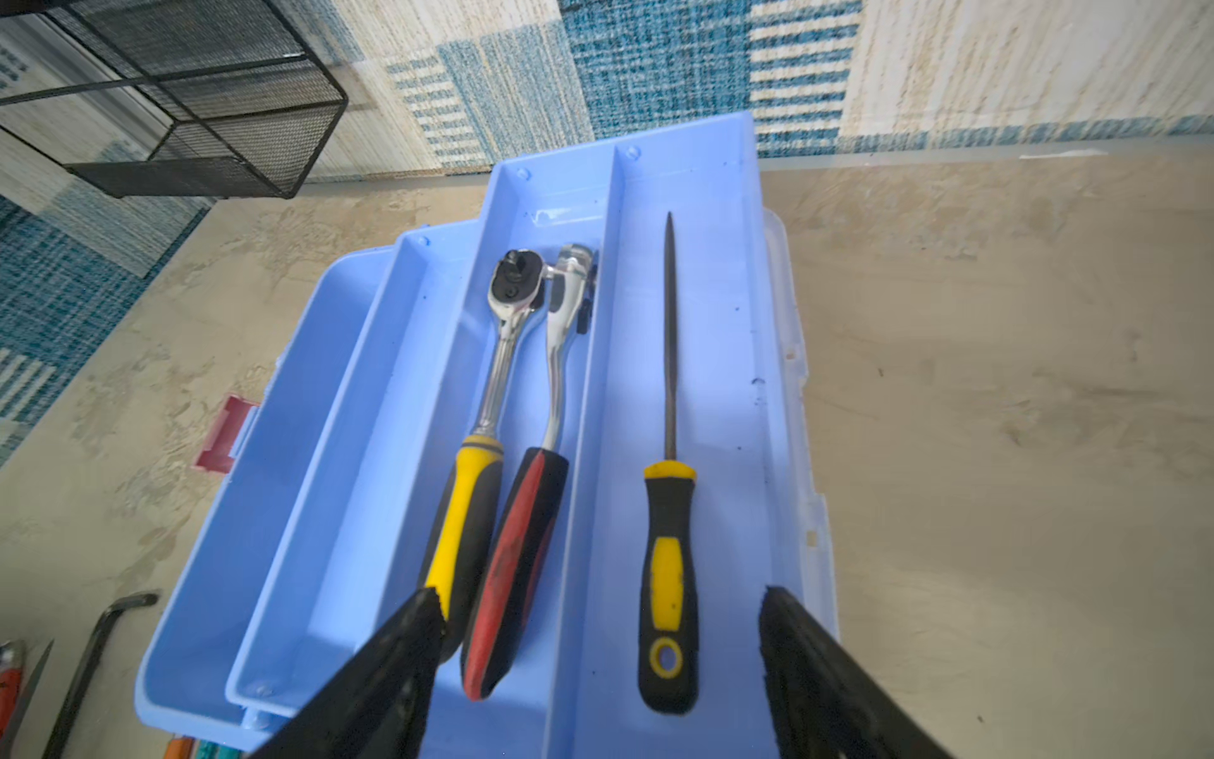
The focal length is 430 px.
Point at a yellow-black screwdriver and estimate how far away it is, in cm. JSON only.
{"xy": [668, 654], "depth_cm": 11.2}
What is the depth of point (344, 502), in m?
0.21
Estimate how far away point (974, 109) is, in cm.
30.2
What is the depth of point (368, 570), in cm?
19.7
